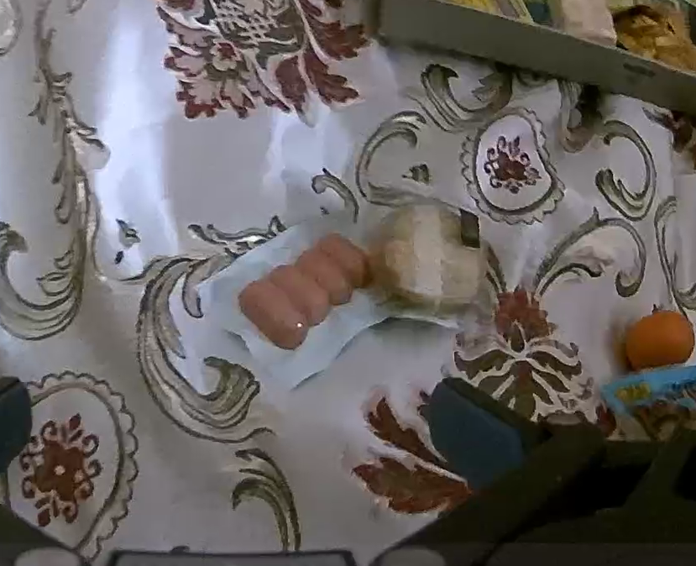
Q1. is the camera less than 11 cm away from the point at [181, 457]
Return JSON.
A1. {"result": false}

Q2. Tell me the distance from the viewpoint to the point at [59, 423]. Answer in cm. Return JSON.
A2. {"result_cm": 21.4}

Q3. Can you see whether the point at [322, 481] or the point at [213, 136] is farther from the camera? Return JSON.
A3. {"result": "point at [213, 136]"}

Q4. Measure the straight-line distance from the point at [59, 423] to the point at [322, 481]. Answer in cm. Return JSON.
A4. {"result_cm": 10.1}

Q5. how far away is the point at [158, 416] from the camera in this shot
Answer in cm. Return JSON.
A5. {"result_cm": 22.5}

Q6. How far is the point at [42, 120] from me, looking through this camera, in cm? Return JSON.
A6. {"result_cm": 26.6}

